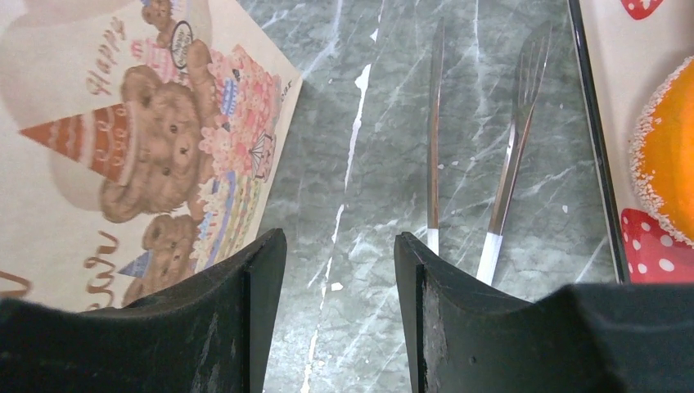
TCP lateral offset to the orange loaf = right by 0.190 m
the tray at (x=632, y=33) left or right of hand = right
